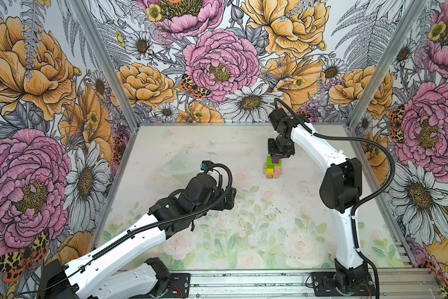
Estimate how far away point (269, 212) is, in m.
0.92
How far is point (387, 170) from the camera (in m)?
1.00
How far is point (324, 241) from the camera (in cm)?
84.9
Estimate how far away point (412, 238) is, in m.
0.86
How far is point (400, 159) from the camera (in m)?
0.92
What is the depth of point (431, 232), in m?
0.78
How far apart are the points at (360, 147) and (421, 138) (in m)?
0.39
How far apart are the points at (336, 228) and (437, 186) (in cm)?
41.9
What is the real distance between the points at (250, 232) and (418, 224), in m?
0.62
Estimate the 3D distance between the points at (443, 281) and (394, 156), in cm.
45.3
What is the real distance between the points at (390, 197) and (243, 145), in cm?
69.3
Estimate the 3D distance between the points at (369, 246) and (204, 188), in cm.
69.8
